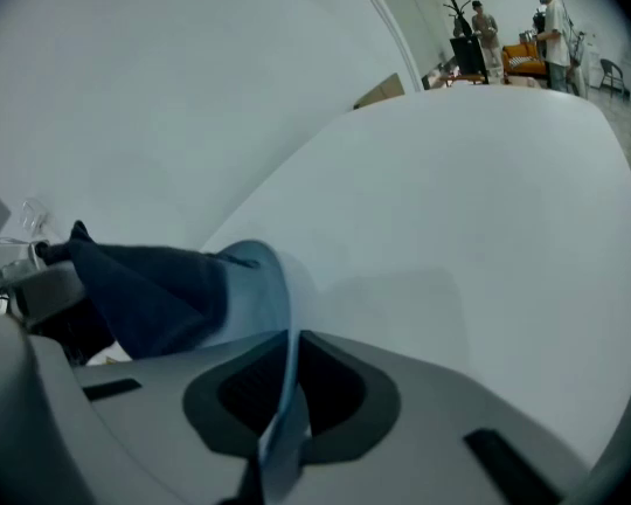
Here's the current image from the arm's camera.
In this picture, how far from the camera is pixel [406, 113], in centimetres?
25.6 cm.
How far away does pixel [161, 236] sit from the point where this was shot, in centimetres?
41.4 cm.
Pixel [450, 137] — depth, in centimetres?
17.2 cm.
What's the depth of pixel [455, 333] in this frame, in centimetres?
9.8 cm.
